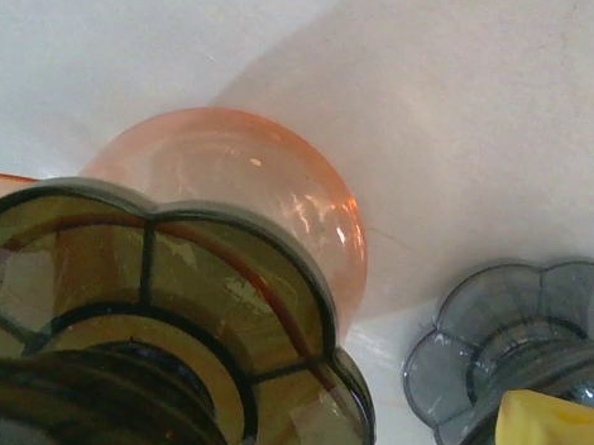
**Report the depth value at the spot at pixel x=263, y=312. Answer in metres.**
About 0.093 metres

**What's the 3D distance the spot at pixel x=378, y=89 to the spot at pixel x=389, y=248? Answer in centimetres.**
About 5.8 centimetres

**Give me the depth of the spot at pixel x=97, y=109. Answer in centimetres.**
About 18.0 centimetres

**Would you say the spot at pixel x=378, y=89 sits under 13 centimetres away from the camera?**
No

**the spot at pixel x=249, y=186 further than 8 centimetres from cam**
Yes

